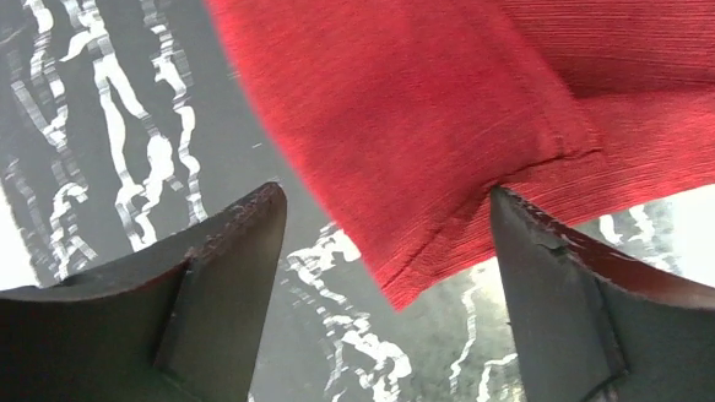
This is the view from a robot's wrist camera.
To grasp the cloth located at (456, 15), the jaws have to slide right.
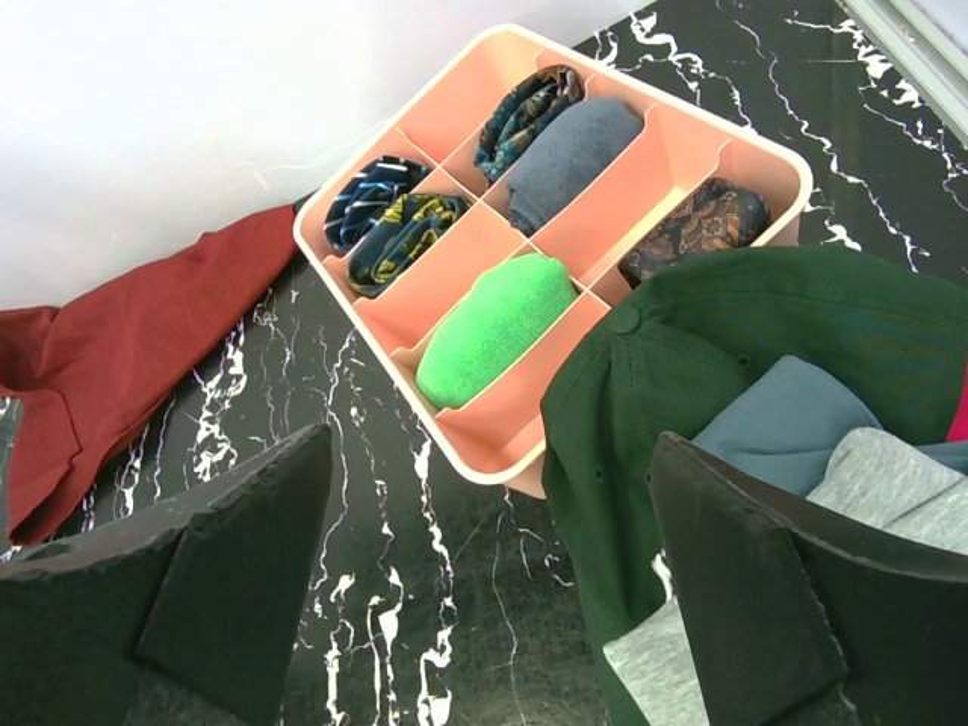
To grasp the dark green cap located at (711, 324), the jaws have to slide right.
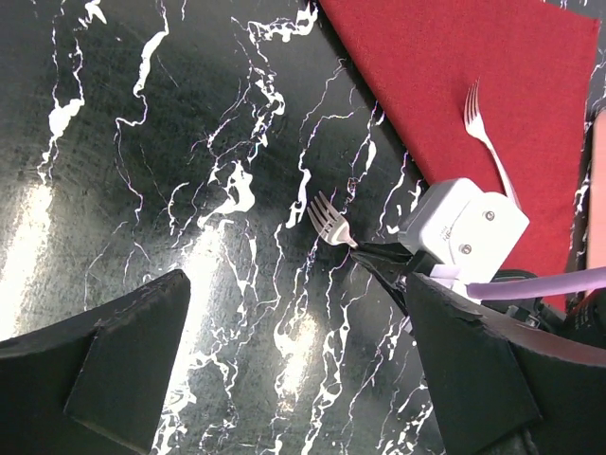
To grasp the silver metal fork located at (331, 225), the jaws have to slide right.
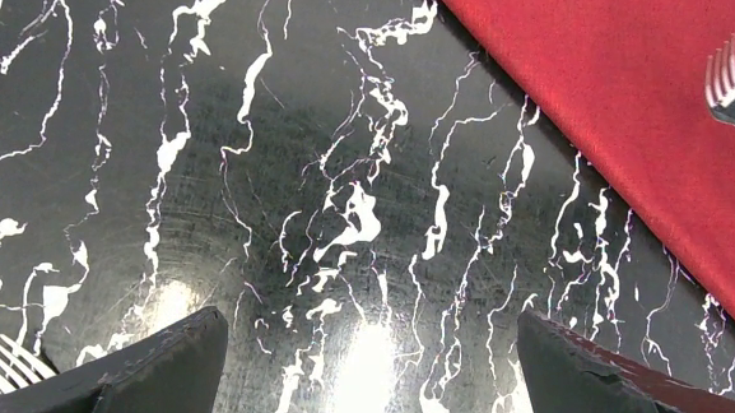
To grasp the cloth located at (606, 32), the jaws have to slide right.
